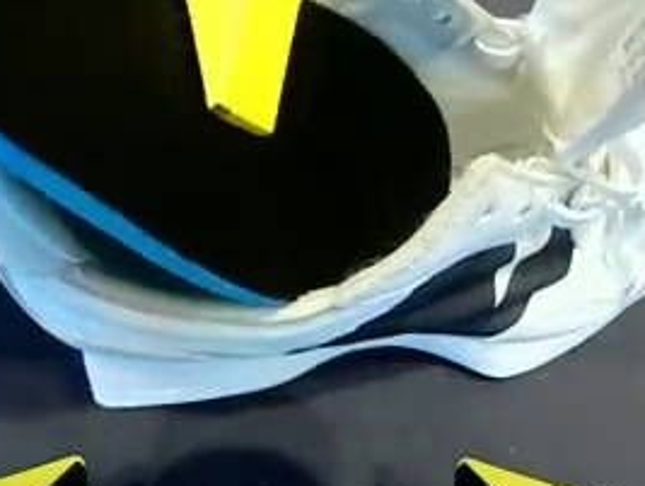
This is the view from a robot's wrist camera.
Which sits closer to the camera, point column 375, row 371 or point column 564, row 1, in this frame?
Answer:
Point column 564, row 1.
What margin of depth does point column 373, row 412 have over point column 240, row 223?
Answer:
Approximately 9.0 centimeters.
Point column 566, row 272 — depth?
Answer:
Approximately 15.9 centimeters.
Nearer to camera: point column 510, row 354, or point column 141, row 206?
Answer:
Point column 141, row 206.
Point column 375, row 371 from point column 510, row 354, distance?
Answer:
Approximately 5.3 centimeters.
